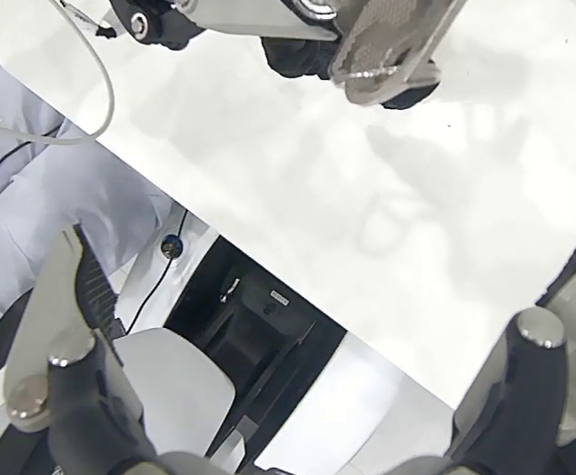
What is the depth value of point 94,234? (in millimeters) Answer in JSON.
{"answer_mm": 708}
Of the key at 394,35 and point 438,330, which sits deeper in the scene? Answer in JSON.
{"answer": "point 438,330"}
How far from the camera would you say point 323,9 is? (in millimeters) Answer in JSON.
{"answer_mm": 114}
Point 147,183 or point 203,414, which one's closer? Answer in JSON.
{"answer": "point 203,414"}
